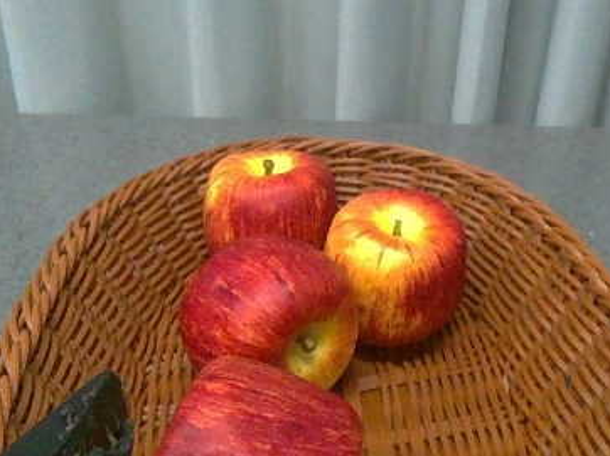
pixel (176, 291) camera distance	14 in
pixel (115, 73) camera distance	26 in
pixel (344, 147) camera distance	16 in
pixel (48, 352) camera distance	10 in
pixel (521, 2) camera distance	23 in
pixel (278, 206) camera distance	12 in
